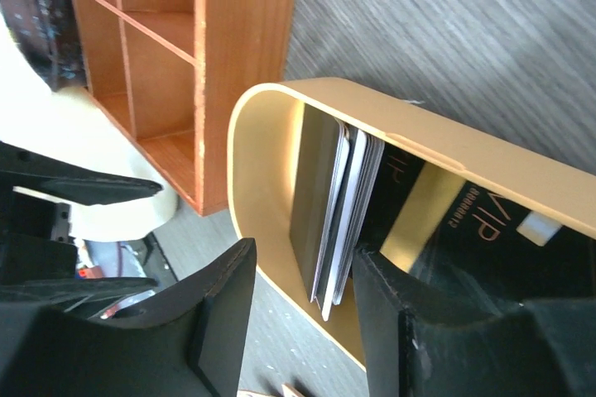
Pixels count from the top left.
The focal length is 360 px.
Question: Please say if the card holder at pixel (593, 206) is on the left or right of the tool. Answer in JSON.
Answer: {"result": "right"}

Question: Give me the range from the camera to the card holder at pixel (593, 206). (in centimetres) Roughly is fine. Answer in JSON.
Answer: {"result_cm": 8}

